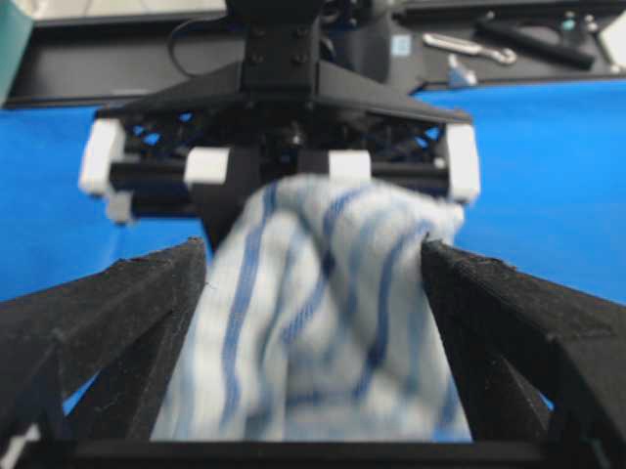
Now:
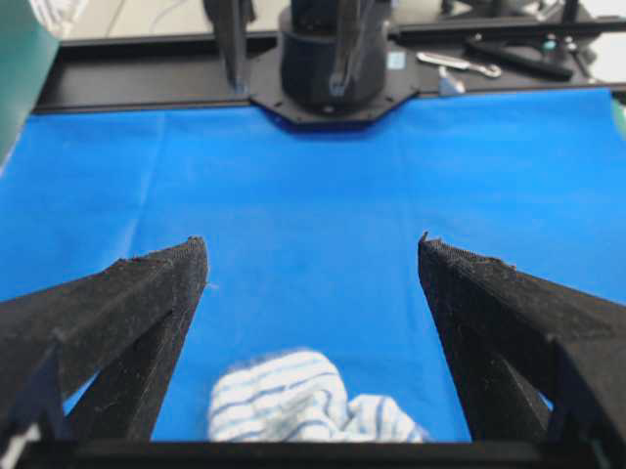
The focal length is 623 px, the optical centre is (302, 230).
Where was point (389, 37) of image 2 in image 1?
[393, 17]
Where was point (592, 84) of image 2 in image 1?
[615, 73]
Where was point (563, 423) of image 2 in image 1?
on the gripper
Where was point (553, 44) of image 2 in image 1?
[572, 24]
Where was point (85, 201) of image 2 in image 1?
[61, 211]
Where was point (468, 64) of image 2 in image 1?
[479, 49]
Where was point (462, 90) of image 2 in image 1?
[473, 81]
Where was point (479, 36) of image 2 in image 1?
[491, 15]
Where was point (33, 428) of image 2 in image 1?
on the gripper
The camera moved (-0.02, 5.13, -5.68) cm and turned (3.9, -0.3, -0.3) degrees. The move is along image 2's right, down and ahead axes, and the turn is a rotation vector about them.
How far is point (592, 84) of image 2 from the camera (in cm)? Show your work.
Match in image 1: (615, 73)
Lens distortion: small
With the camera's turn undone = (615, 73) rotated by (-3.9, 0.3, 0.3) degrees = (615, 119)
Disparity in y = 119 − 84 = 35 px
Pixels from centre = 119 − 230 = -111 px
Depth = (focal length × move down − pixels from centre × move ahead) ÷ disparity = (623 × 5.13 − (-111) × (-5.68)) ÷ 35 = (3195.99 − 630.48) ÷ 35 = 2565.51 ÷ 35 = 73.3 cm
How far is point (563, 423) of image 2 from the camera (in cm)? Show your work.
Match in image 1: it moves with the camera, so can't triangulate
Depth ≈ 8.8 cm
